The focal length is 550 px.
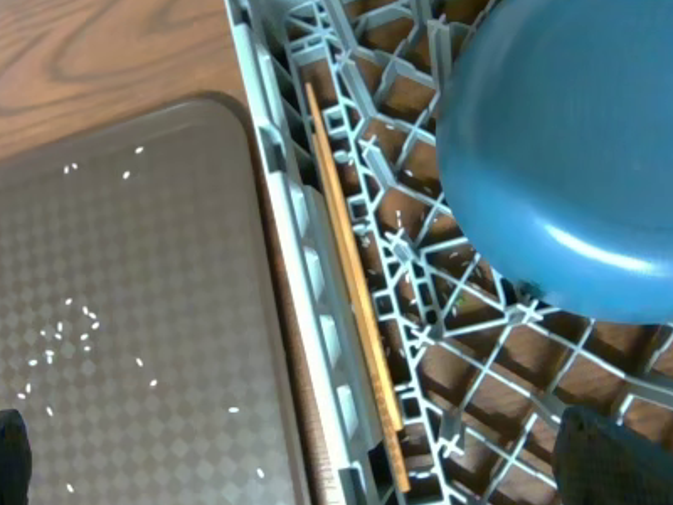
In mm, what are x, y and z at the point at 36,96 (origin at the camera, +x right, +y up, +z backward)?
(-270, 140, -471)

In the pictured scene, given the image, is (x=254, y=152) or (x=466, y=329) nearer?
(x=466, y=329)

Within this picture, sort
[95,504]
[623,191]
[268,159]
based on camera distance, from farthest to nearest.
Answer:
1. [95,504]
2. [268,159]
3. [623,191]

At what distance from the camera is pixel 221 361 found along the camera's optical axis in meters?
0.394

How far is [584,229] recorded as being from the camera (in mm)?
255

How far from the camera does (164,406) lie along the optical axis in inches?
15.70

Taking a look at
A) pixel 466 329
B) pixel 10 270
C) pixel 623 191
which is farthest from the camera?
pixel 10 270

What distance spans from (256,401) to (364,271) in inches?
4.70

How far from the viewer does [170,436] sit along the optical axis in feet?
1.294

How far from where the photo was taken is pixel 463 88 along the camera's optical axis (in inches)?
11.26

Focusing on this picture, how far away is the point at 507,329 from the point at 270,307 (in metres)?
0.160

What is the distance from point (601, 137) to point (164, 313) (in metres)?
0.311

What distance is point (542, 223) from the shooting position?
0.261m

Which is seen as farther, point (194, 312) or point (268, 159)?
point (194, 312)

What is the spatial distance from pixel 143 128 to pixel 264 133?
0.171 metres

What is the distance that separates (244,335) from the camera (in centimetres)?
39.2

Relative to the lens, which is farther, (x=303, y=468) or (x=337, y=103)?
(x=337, y=103)

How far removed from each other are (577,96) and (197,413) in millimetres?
314

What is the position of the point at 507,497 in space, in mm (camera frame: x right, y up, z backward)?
(103, -149, -339)

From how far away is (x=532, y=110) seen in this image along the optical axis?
265 millimetres

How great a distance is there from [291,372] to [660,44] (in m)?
0.281

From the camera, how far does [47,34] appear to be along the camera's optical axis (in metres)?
0.477

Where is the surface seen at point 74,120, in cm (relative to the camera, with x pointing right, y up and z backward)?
(-22.7, 11.5, -45.7)
